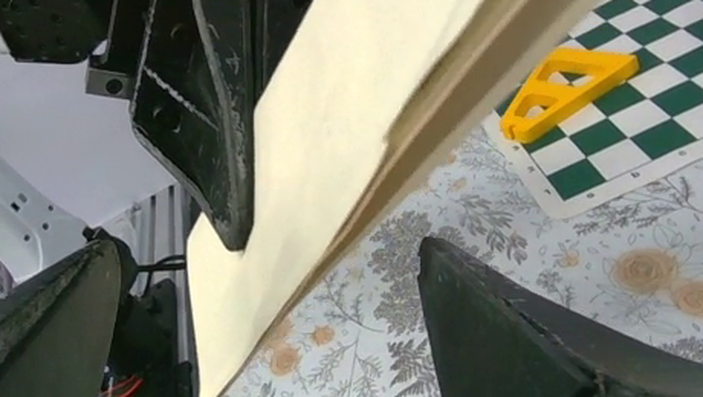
How do the surface at [126, 359] and the surface at [178, 0] compare, which is closer to the camera?
the surface at [178, 0]
What is the true 3D distance from the surface at [364, 293] to the surface at [97, 185]?
46.8 cm
Am I right that the surface at [285, 159] is closer to the camera than the surface at [97, 185], or not?
yes
From the camera's viewpoint, is the surface at [51, 150] closer in than the surface at [364, 293]?
no
What's the camera's distance to the surface at [660, 38]?
66.7 cm
